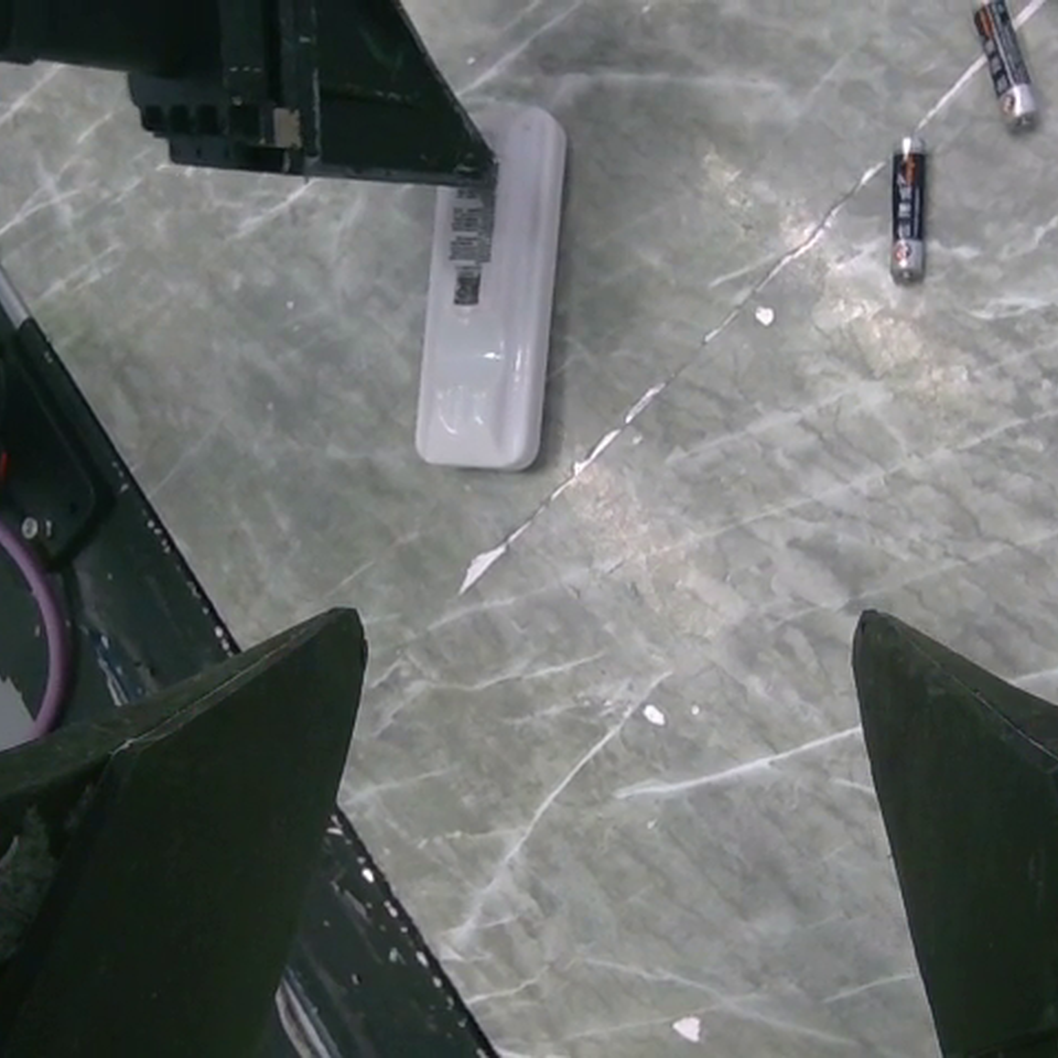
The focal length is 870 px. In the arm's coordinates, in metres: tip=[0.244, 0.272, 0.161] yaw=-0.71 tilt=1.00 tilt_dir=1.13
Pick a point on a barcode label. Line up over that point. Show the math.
Barcode label: pixel (474, 208)
Spot straight below the gripper: (797, 609)
Error right in the image ~ -0.108 m
Error up in the image ~ 0.143 m
Image right, in the arm's axes = (cos(yaw), sin(yaw)) = (cos(-0.71), sin(-0.71)) = (0.758, -0.652)
Image up, in the arm's axes = (-sin(yaw), cos(yaw)) = (0.652, 0.758)
Move = error right * image right + error up * image up = -0.108 * (0.758, -0.652) + 0.143 * (0.652, 0.758) = (0.011, 0.179) m
Goal = tip + move = (0.244, 0.272) + (0.011, 0.179) = (0.255, 0.451) m
Distance to move = sqrt(0.011**2 + 0.179**2) = 0.179 m
Lined up before moving (within 0.02 m)? 0.179 >= 0.02, so no
